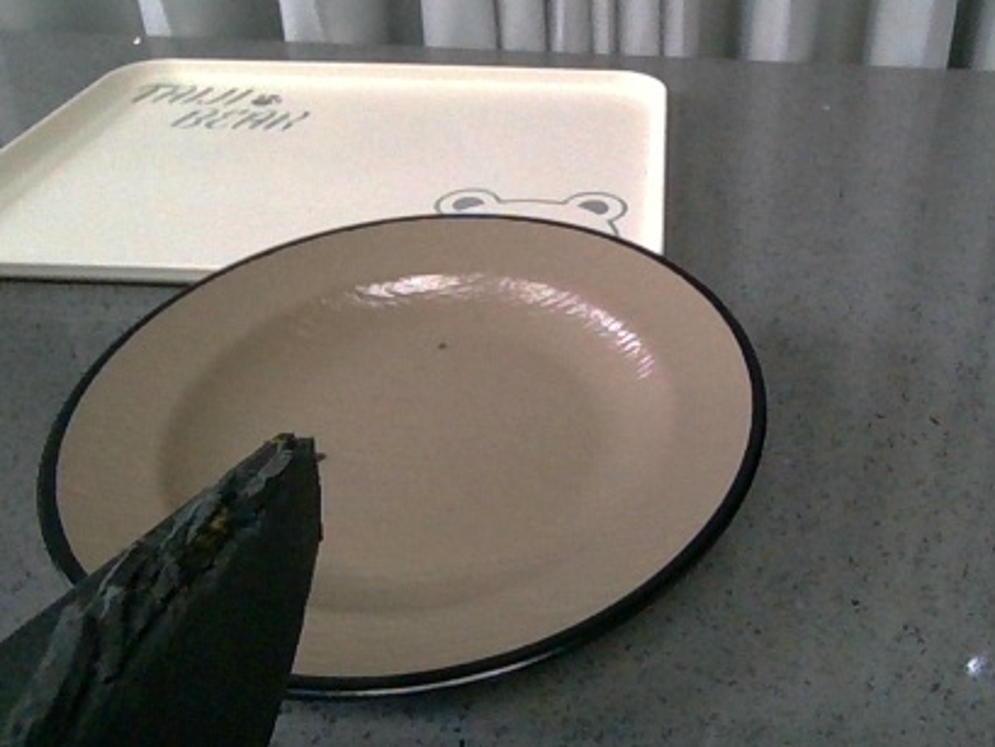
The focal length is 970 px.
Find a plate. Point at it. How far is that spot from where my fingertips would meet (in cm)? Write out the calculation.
Where the fingertips would meet: at (692, 464), depth ≈ 10.0 cm
Plate: at (531, 405), depth ≈ 34.0 cm
Ahead = object depth − fingertip depth = 34.0 − 10.0 = 24.0 cm
Right of the fingertips ≈ -3.8 cm
Down from the fingertips ≈ 3.3 cm
Total distance = √(ahead² + right² + down²) = √(24.0² + (-3.8)² + 3.3²) = 24.5 cm
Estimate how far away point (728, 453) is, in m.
0.288
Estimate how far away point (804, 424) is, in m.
0.365
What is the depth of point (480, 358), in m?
0.360
